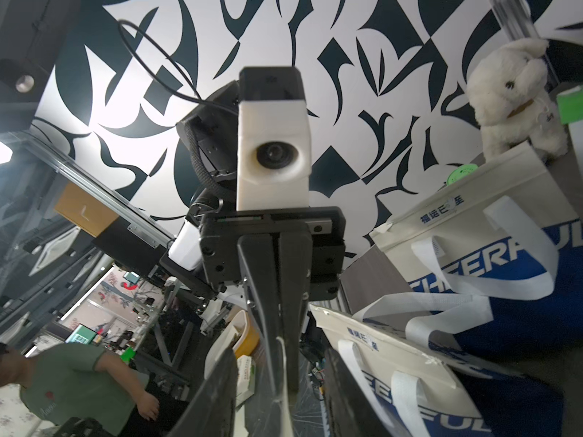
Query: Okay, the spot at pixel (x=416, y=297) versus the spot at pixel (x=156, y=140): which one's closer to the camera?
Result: The spot at pixel (x=416, y=297).
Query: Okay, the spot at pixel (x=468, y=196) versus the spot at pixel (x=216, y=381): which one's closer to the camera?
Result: The spot at pixel (x=216, y=381).
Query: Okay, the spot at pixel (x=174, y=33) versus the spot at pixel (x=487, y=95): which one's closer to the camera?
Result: The spot at pixel (x=487, y=95).
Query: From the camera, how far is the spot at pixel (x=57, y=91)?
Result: 60.4 cm.
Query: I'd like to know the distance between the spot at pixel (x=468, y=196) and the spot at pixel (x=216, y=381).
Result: 33.7 cm.
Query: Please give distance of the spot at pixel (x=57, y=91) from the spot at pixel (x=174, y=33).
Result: 33.2 cm.
